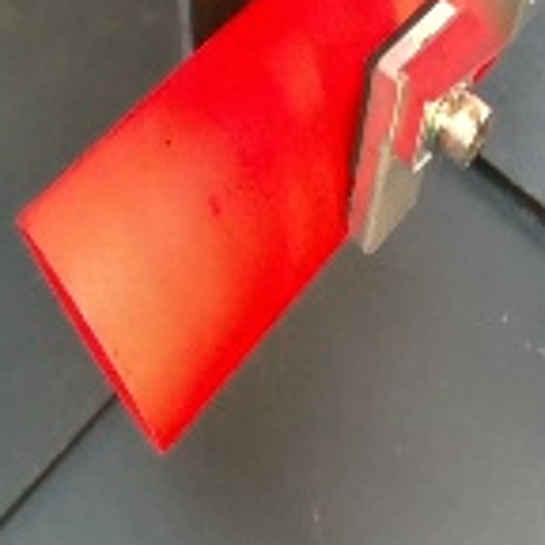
**Question:** Check: the spot at (357,289) nearer than 27 inches to camera? True or false?
**Answer:** True.

**Question:** From where this photo was taken, how far away is the spot at (244,331)?
**Answer:** About 5.3 inches.

**Question:** How far is the spot at (240,194) located from the spot at (160,175)?
**Answer:** About 0.7 inches.

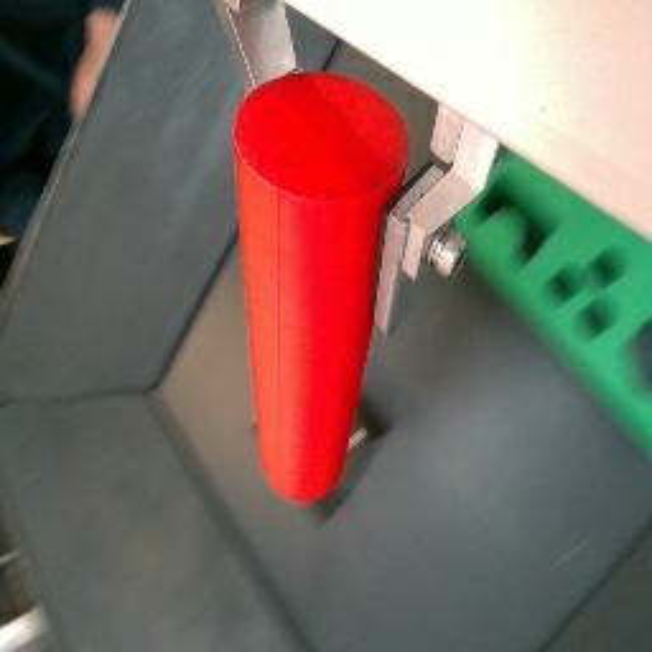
**Question:** Check: the spot at (75,174) nearer than 35 inches to camera? True or false?
**Answer:** True.

**Question:** From where this photo was taken, how far away is the spot at (225,518)?
**Answer:** About 21.0 inches.

**Question:** How far is the spot at (75,174) located from the spot at (146,472)?
**Answer:** About 12.1 inches.

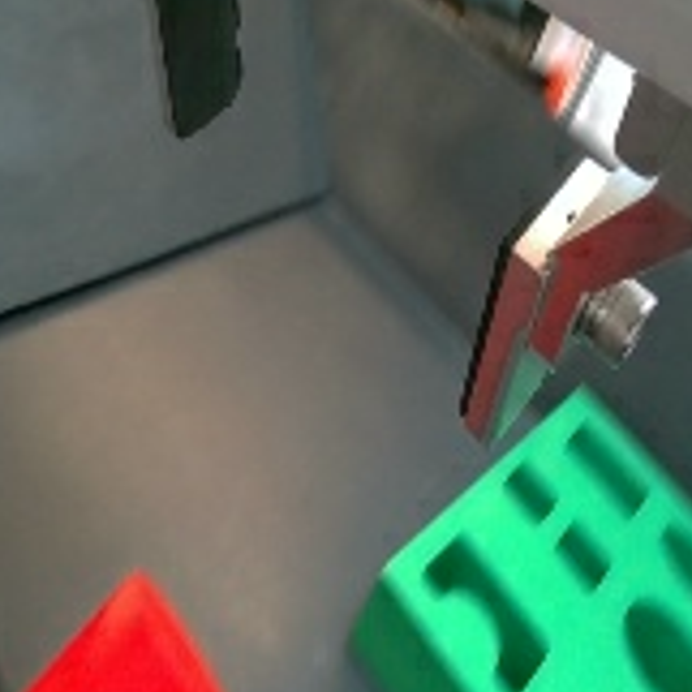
**Question:** Check: the spot at (535,535) nearer than 9 inches to camera? True or false?
**Answer:** False.

**Question:** From where this photo was taken, how far away is the spot at (143,341)?
**Answer:** About 16.9 inches.

**Question:** How far is the spot at (143,341) located from the spot at (307,582)?
**Answer:** About 6.3 inches.

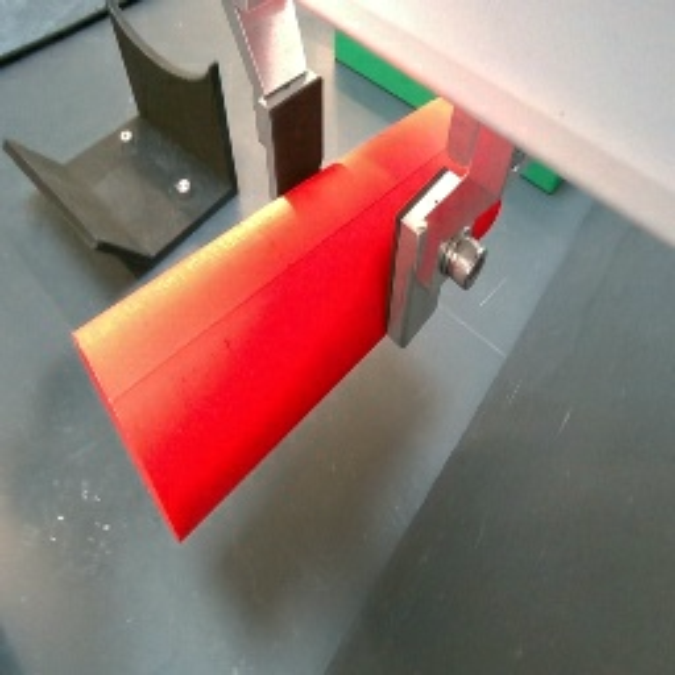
**Question:** Check: the spot at (649,573) nearer than 2.3 inches to camera? True or false?
**Answer:** False.

**Question:** From where this photo was taken, how far away is the spot at (449,439)?
**Answer:** About 8.6 inches.

**Question:** How far is the spot at (388,225) located from the spot at (544,386)?
**Answer:** About 4.2 inches.

